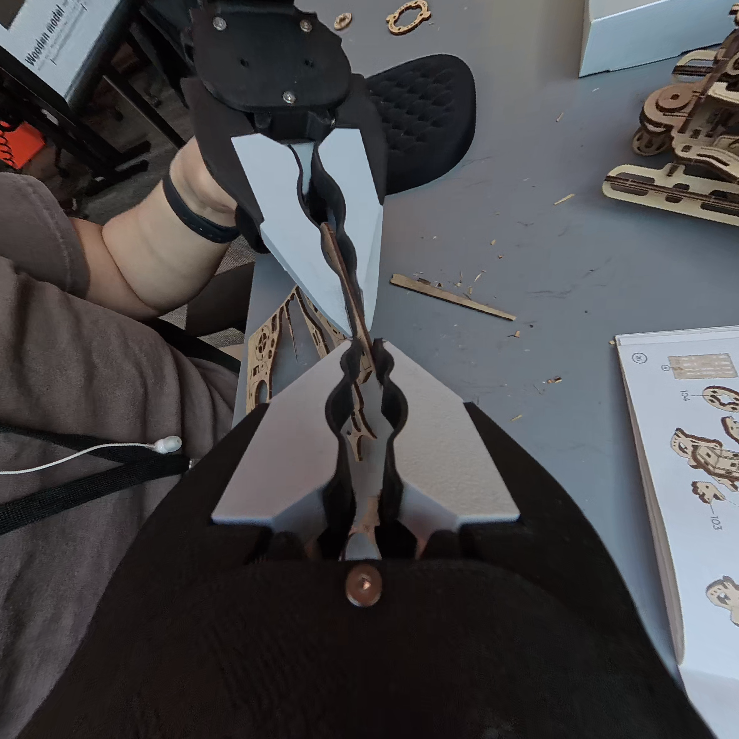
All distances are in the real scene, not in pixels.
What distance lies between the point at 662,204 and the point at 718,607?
19.9cm

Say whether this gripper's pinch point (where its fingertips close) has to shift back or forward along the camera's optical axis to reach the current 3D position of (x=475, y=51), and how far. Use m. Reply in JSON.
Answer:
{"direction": "forward", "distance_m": 0.123}

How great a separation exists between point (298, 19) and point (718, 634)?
33.0cm

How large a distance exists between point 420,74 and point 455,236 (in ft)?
0.520

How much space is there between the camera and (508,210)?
0.736 feet

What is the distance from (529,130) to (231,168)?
8.92 inches

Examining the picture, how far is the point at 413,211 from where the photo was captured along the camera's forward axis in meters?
0.255

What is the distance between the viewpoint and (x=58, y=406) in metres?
0.205

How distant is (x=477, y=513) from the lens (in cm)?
6.5

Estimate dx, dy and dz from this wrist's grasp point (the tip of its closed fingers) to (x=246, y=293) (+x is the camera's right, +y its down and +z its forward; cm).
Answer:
(-18.1, -9.9, 30.8)

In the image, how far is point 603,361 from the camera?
0.177 metres

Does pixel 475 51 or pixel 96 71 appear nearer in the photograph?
pixel 475 51

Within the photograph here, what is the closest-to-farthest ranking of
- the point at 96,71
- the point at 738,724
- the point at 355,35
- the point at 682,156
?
the point at 738,724 → the point at 682,156 → the point at 355,35 → the point at 96,71

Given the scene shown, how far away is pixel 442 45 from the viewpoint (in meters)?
0.294

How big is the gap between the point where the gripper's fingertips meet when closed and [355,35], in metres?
0.412

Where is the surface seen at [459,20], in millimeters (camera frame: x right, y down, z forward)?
(85, -330, 294)

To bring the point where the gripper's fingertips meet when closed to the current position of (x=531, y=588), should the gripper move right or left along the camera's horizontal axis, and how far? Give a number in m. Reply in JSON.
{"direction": "right", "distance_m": 0.028}

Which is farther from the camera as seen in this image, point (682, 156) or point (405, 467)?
point (682, 156)

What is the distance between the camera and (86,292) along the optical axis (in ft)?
0.994

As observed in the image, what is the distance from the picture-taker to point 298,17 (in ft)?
0.501

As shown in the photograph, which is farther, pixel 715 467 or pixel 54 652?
pixel 54 652

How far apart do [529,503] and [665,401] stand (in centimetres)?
14.6

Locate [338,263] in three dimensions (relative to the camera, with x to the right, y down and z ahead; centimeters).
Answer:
(-1.5, -5.0, 14.8)

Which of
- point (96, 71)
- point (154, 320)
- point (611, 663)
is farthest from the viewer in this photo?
point (96, 71)

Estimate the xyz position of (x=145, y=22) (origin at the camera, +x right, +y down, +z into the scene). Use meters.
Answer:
(-0.571, -0.883, 0.789)

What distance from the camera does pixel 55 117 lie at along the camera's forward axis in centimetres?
192.9

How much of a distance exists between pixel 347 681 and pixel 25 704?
240 millimetres
